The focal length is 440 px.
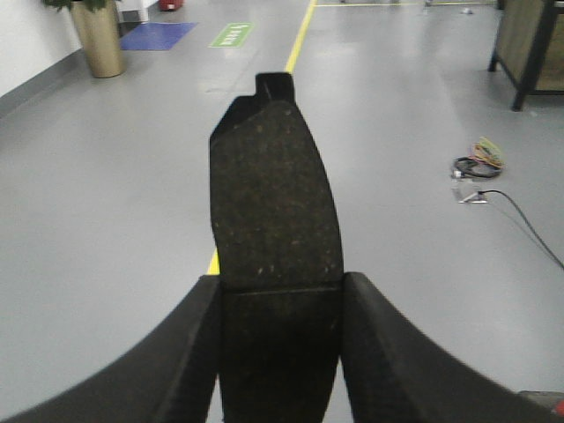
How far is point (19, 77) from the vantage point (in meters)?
2.86

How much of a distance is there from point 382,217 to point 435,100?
1237 mm

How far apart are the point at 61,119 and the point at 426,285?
2.34 m

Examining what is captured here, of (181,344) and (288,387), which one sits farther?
(288,387)

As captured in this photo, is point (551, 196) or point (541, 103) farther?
point (541, 103)

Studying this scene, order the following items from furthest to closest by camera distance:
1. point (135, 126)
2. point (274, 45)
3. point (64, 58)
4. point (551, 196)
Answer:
1. point (274, 45)
2. point (64, 58)
3. point (135, 126)
4. point (551, 196)

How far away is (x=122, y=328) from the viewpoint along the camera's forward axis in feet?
4.52

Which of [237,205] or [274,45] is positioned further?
[274,45]

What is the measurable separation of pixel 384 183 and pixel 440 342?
839 millimetres

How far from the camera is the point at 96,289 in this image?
151.9 cm

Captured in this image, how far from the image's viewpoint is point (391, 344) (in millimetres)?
83

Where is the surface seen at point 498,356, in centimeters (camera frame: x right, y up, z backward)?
(62.4, -45.7, -126.0)

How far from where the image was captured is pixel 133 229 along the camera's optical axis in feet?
5.83

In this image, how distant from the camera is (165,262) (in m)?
1.61

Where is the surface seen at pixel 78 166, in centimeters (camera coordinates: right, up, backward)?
(-102.3, 16.0, -221.4)

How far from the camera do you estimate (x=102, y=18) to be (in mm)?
3004

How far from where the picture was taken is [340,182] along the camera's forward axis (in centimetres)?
199.8

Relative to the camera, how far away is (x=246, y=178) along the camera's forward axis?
0.11 meters

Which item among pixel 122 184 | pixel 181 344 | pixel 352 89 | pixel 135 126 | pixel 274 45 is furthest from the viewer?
pixel 274 45

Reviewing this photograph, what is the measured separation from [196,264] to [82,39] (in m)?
2.29

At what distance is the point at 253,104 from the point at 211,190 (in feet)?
0.09

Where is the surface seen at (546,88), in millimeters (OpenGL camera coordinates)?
(1456, 600, -2402)

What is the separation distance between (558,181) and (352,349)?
7.243 feet
